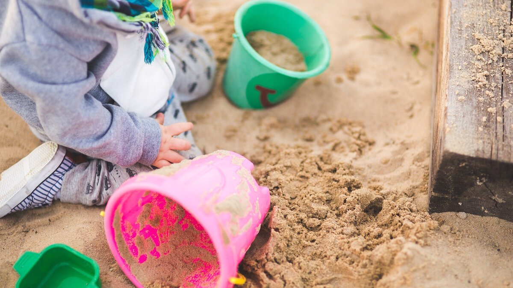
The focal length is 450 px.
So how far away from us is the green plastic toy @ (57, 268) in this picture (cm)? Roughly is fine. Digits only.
54
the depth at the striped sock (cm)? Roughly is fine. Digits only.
58
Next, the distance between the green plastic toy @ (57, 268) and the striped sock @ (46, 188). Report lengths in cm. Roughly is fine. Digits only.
11
